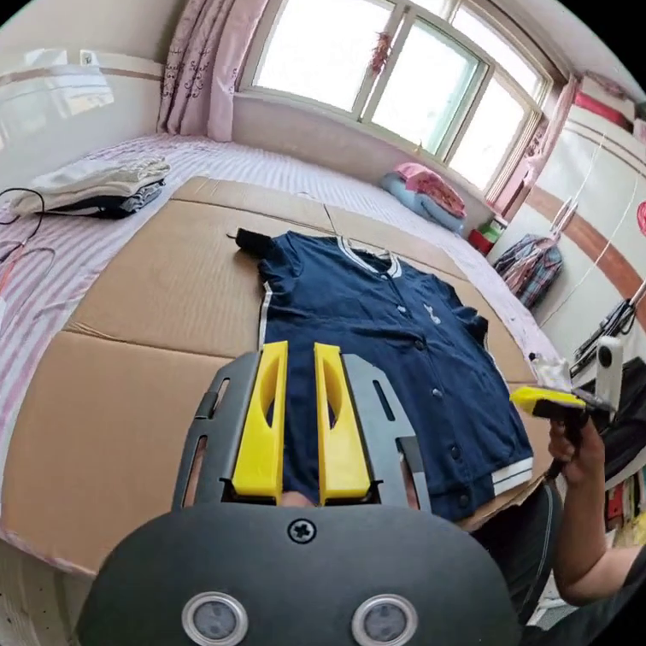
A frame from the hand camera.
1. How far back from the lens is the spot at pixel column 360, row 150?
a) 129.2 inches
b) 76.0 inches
b) 76.0 inches
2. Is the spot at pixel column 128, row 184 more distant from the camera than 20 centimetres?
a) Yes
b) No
a) Yes
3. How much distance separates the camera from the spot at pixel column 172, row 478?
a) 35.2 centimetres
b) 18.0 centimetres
b) 18.0 centimetres
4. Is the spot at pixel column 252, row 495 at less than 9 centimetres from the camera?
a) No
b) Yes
b) Yes
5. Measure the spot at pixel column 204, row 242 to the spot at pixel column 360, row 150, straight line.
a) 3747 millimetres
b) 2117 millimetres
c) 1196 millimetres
b) 2117 millimetres
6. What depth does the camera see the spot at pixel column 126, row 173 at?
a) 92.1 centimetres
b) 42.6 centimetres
b) 42.6 centimetres
